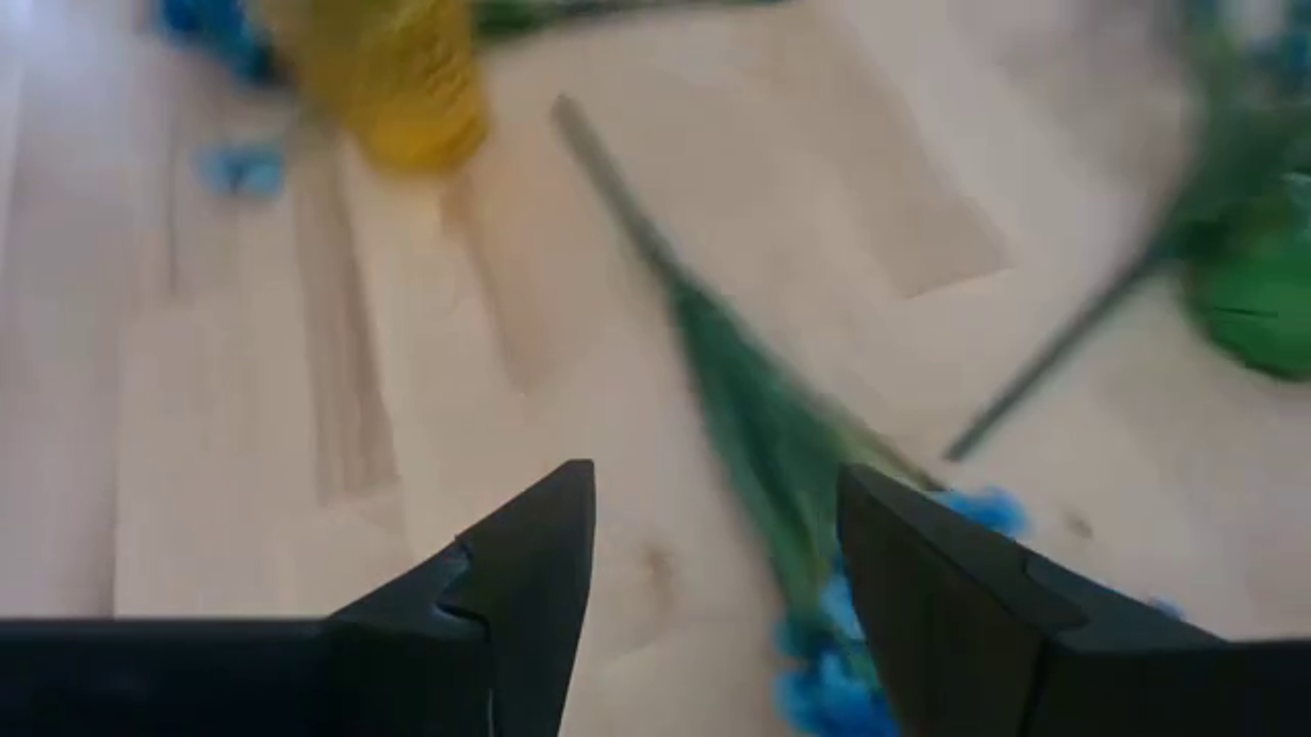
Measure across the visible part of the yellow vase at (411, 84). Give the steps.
True size ≈ 6.4 cm
Opposite edges: (300, 84), (480, 84)
Size in pixels = 480 - 300 = 180 px
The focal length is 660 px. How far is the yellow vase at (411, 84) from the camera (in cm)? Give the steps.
Distance = focal length × true size / size in pixels = 660 × 6.4 / 180 = 23.5 cm
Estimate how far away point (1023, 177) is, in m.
0.265
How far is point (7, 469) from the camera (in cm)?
23.1
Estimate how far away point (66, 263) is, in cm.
27.1
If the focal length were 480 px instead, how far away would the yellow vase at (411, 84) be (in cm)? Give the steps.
Distance = focal length × true size / size in pixels = 480 × 6.4 / 180 = 17.1 cm
